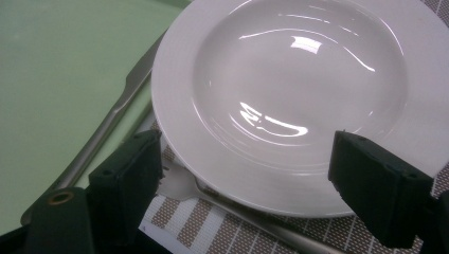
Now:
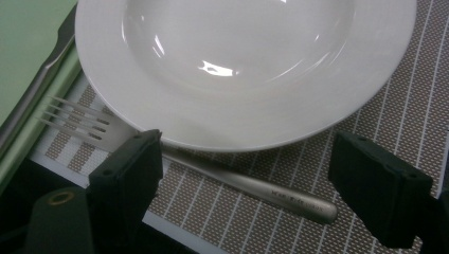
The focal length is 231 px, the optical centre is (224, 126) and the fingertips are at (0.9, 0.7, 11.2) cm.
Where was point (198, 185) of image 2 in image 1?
[253, 239]
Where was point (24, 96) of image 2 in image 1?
[93, 138]
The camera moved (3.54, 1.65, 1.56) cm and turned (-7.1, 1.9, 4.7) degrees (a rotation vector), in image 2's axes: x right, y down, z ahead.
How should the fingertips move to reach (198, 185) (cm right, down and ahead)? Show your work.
Same point in image 1: (253, 239)
Lens distortion: small
With the camera's turn undone = (253, 239) rotated by (7.1, -1.9, -4.7) degrees = (252, 203)
Disparity in x = 252 - 198 = 54 px
Pixels from centre = 252 - 224 = 28 px
Depth = (focal length * move right - pixels from centre * move ahead) / disparity = (231 * 3.54 - 28 * 1.56) / 54 = (817.74 - 43.68) / 54 = 774.06 / 54 = 14.3 cm
Right of the camera = (x - centre x) * depth / focal length = (198 - 224) * 14.3 / 231 = -1.6 cm
Down from the camera = (y - centre y) * depth / focal length = (185 - 126) * 14.3 / 231 = 3.7 cm
From the fingertips = (right, down, depth) - fingertips = (-1.6, 3.7, 14.3) - (0.9, 0.7, 11.2) = (-2.5, 3.0, 3.1) cm
Between the fingers? no
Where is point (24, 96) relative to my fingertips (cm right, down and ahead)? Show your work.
Same point in image 1: (93, 138)
Lens distortion: small
With the camera's turn undone = (93, 138) rotated by (7.1, -1.9, -4.7) degrees = (83, 121)
Disparity in x = 83 - 24 = 59 px
Pixels from centre = 83 - 224 = -141 px
Depth = (focal length * move right - pixels from centre * move ahead) / disparity = (231 * 3.54 - (-141) * 1.56) / 59 = (817.74 - (-219.96)) / 59 = 1037.7 / 59 = 17.6 cm
Right of the camera = (x - centre x) * depth / focal length = (24 - 224) * 17.6 / 231 = -15.2 cm
Down from the camera = (y - centre y) * depth / focal length = (96 - 126) * 17.6 / 231 = -2.3 cm
From the fingertips = (right, down, depth) - fingertips = (-15.2, -2.3, 17.6) - (0.9, 0.7, 11.2) = (-16.1, -3.0, 6.4) cm
Between the fingers? no
